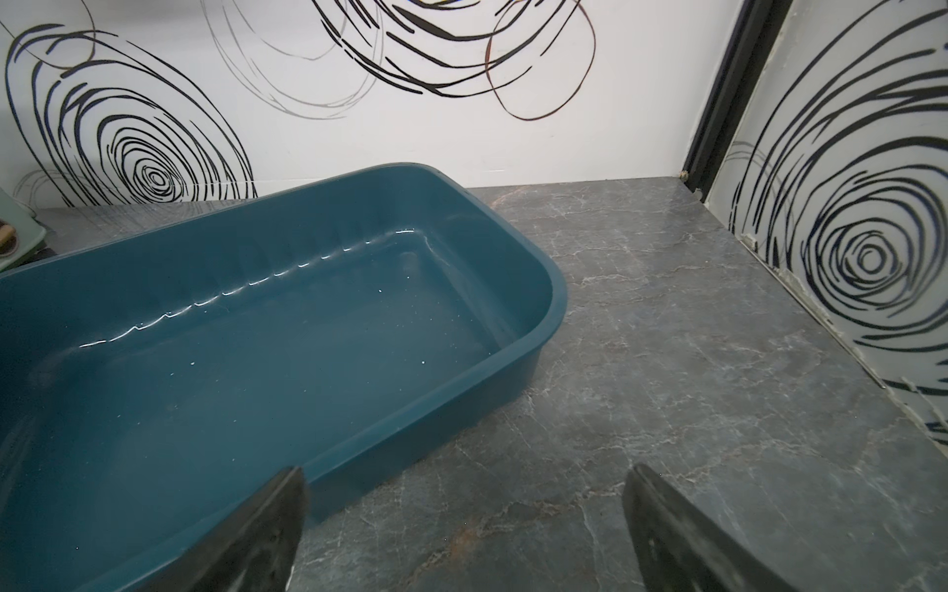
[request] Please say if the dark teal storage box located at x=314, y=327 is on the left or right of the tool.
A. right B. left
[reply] B.
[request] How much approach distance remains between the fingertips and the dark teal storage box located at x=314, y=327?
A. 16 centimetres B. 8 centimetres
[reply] A.
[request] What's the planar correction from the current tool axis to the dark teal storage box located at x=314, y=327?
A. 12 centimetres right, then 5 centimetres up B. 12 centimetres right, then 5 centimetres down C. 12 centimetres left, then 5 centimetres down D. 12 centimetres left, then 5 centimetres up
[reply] C.
